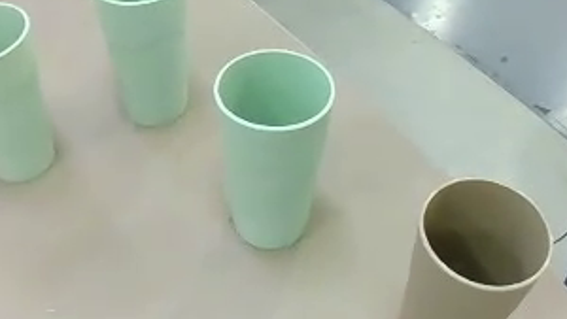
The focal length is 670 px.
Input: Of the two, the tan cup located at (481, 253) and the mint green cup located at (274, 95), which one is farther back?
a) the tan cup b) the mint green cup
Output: b
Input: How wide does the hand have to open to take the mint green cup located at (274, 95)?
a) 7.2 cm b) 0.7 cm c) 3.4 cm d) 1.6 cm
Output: a
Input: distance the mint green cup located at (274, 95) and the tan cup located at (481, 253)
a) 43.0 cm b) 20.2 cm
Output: b
